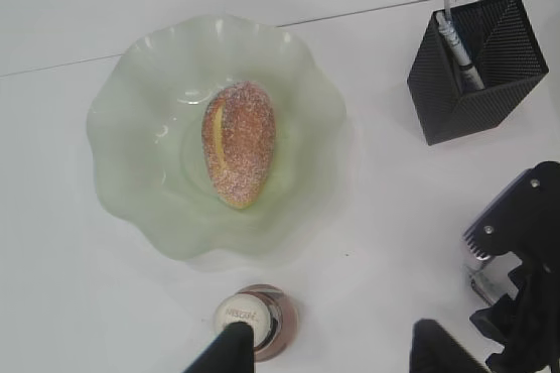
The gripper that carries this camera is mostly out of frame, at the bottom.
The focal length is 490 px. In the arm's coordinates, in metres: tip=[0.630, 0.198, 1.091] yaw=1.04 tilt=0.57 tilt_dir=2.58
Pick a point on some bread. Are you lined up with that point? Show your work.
Bread: at (240, 141)
Where the gripper would land: (319, 334)
Error right in the image ~ -0.068 m
Error up in the image ~ 0.157 m
Image right, in the arm's axes = (cos(yaw), sin(yaw)) = (cos(1.04), sin(1.04)) = (0.506, 0.862)
Image up, in the arm's axes = (-sin(yaw), cos(yaw)) = (-0.862, 0.506)
Move = error right * image right + error up * image up = -0.068 * (0.506, 0.862) + 0.157 * (-0.862, 0.506) = (-0.170, 0.021) m
Goal = tip + move = (0.630, 0.198) + (-0.170, 0.021) = (0.460, 0.219) m
Length of the move = sqrt((-0.170)**2 + 0.021**2) = 0.171 m
Lined up (within 0.02 m)? 0.171 >= 0.02, so no
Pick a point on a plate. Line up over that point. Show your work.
Plate: at (132, 112)
Where the gripper would land: (319, 334)
Error right in the image ~ -0.170 m
Error up in the image ~ 0.195 m
Image right, in the arm's axes = (cos(yaw), sin(yaw)) = (cos(1.04), sin(1.04)) = (0.506, 0.862)
Image up, in the arm's axes = (-sin(yaw), cos(yaw)) = (-0.862, 0.506)
Move = error right * image right + error up * image up = -0.170 * (0.506, 0.862) + 0.195 * (-0.862, 0.506) = (-0.254, -0.048) m
Goal = tip + move = (0.630, 0.198) + (-0.254, -0.048) = (0.376, 0.150) m
Length of the move = sqrt((-0.254)**2 + (-0.048)**2) = 0.258 m
Lined up before moving (within 0.02 m)? 0.258 >= 0.02, so no
